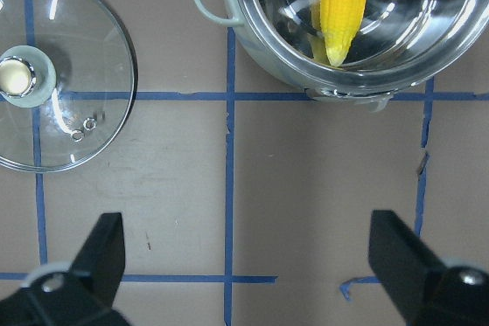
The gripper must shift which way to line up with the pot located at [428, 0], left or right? The lateral correction needed for the pot located at [428, 0] is to the right.
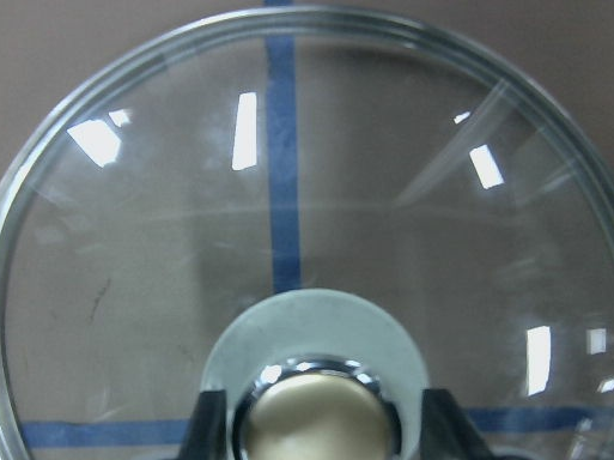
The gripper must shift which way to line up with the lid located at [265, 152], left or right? The lateral correction needed for the lid located at [265, 152] is to the left.
